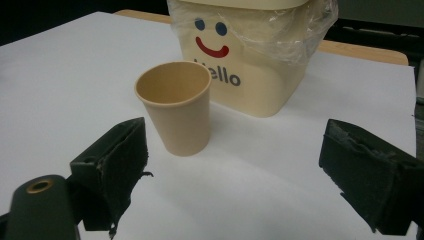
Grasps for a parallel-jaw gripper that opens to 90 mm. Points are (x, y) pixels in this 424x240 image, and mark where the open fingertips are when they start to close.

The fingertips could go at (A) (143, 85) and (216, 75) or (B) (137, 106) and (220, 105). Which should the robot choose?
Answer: B

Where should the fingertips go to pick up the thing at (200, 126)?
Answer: [[134, 113], [221, 94]]

